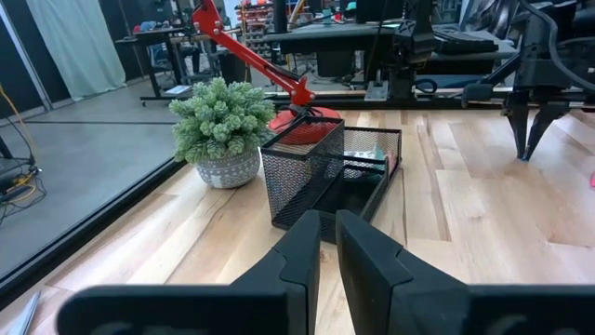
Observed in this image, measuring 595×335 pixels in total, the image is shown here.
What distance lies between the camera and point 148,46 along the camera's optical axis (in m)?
3.482

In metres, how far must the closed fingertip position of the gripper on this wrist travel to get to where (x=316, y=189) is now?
0.225

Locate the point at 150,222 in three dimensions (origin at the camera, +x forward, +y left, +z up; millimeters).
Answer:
(336, 168, -61)

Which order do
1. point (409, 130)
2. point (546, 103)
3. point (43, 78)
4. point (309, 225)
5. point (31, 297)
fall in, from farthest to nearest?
point (43, 78), point (409, 130), point (546, 103), point (31, 297), point (309, 225)

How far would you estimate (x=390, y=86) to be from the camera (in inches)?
22.72

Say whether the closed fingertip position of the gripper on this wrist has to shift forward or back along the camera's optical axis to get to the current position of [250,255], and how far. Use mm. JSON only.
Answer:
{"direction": "forward", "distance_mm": 173}

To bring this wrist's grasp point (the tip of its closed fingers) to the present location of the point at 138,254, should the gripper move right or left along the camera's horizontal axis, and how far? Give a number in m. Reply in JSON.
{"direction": "left", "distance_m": 0.170}

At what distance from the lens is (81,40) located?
3.651 metres

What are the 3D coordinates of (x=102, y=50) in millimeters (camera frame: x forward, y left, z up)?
(3886, 2569, 1524)

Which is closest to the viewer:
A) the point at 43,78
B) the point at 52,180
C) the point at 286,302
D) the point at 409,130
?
the point at 286,302

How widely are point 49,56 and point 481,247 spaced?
461.9cm

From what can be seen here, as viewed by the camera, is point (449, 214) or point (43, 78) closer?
point (449, 214)

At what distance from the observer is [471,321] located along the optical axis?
36 mm

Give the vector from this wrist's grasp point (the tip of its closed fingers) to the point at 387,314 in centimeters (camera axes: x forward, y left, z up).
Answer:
(-5.0, -0.7, -1.0)

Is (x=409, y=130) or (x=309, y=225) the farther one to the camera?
(x=409, y=130)

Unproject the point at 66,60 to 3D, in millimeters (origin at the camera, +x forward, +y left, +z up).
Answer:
(3555, 2785, 1285)

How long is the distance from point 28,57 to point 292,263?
4555mm

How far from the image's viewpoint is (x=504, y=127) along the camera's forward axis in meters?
0.454

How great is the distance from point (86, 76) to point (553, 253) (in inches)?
186.34

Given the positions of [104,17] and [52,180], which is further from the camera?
[104,17]

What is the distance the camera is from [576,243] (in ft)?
0.845

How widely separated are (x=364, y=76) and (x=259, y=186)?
0.433m

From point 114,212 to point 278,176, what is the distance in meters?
0.202

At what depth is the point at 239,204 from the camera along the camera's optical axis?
0.351m

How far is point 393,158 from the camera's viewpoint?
390 millimetres

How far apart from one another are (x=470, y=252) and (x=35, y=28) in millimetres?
4613

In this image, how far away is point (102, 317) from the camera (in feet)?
0.117
